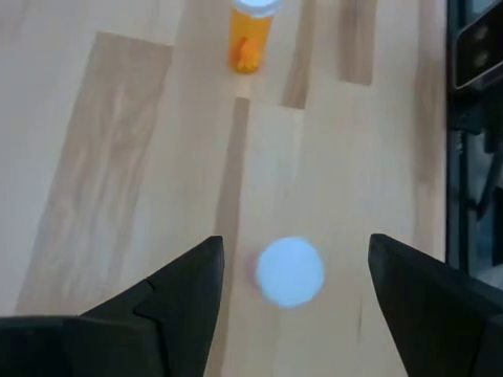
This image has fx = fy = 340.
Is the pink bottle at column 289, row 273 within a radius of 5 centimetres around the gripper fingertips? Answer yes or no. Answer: Yes
